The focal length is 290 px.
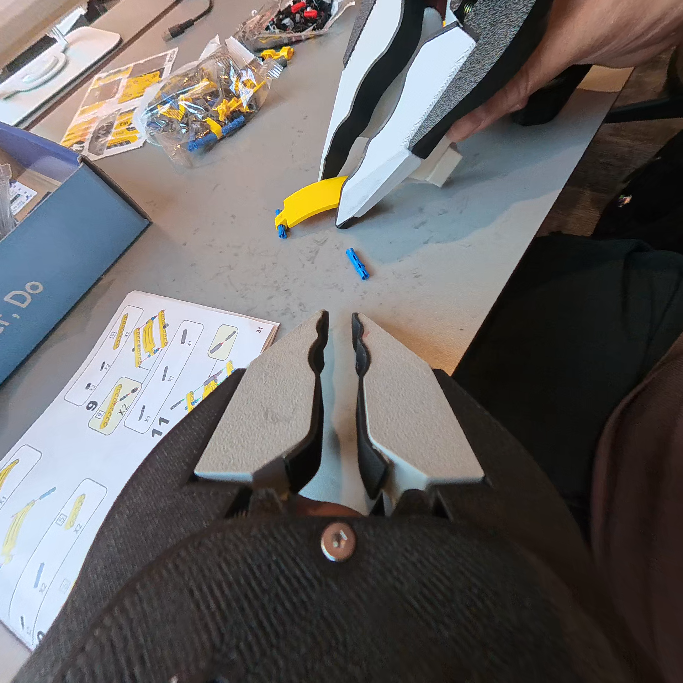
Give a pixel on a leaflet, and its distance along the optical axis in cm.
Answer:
(114,103), 33.8 cm

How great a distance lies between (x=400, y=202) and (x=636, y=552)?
0.243m

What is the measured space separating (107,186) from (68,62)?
435 millimetres

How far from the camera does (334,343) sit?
0.161m

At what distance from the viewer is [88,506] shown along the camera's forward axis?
0.481ft

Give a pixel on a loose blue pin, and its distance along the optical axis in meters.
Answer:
(357, 263), 0.172 meters

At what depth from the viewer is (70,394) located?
0.600 feet

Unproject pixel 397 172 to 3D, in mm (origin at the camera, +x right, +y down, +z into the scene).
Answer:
(29, -87, 147)

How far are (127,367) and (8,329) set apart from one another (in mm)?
89

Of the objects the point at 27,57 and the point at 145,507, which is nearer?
the point at 145,507

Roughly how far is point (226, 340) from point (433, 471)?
0.480 ft

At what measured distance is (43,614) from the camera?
12.9cm

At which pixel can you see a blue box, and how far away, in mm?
(63, 240), 194 mm

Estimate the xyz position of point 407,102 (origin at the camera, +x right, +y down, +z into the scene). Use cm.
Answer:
(3.0, -11.0, 13.1)

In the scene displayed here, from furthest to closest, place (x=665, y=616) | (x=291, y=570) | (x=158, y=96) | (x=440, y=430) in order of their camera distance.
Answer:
1. (x=158, y=96)
2. (x=665, y=616)
3. (x=440, y=430)
4. (x=291, y=570)

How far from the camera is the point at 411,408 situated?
0.263ft

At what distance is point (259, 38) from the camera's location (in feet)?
0.928

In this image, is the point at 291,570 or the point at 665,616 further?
the point at 665,616

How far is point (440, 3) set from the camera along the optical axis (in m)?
0.139

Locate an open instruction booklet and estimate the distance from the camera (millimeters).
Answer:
(122, 388), 178 millimeters

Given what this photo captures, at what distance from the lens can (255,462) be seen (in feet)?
0.218
